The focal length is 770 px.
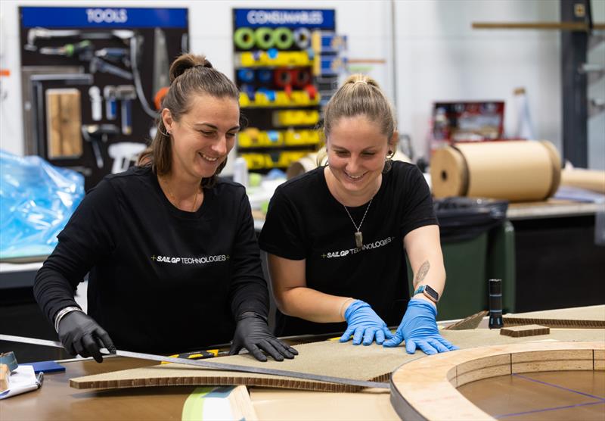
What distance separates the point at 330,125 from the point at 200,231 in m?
0.43

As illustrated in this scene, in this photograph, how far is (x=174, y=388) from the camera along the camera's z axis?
1605 mm

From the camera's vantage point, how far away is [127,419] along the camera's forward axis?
4.69ft

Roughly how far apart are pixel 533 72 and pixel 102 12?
3.99m

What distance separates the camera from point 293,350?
5.82 ft

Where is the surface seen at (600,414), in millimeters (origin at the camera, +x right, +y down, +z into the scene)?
(536, 367, 1384)

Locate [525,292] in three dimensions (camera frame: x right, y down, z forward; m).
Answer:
(1.27, 0.47, 4.37)

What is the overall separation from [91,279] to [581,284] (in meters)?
3.33

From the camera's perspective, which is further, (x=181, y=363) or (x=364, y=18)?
(x=364, y=18)

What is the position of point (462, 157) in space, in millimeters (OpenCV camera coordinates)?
(931, -310, 4477)

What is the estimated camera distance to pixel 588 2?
273 inches

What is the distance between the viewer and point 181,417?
4.68ft

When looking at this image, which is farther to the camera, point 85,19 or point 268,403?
point 85,19

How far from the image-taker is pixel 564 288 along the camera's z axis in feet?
14.6

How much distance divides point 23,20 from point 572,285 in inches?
163

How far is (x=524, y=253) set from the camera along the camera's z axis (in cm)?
436

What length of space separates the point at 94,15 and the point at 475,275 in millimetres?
3533

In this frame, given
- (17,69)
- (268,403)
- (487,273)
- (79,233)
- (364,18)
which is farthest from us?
(364,18)

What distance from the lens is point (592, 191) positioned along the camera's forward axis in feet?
16.1

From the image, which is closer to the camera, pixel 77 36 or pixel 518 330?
pixel 518 330

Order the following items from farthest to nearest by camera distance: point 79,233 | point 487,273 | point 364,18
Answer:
point 364,18 → point 487,273 → point 79,233

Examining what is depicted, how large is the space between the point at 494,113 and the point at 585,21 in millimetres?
1243

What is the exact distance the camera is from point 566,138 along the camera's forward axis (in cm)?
721
